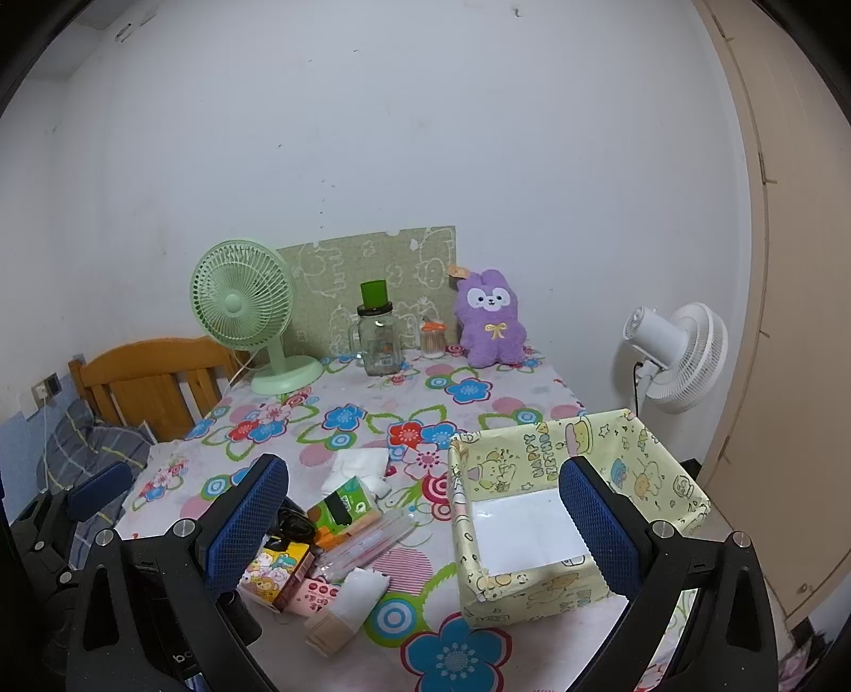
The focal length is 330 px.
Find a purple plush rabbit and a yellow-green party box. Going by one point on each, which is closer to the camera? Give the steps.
Purple plush rabbit: at (485, 306), depth ≈ 65.1 cm
Yellow-green party box: at (524, 560), depth ≈ 25.0 cm
Compare the depths: 25.0 < 65.1
Closer: yellow-green party box
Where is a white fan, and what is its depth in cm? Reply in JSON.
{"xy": [684, 352], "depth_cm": 58.6}
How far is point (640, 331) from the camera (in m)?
0.617
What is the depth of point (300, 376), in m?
0.663
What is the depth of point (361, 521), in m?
0.285
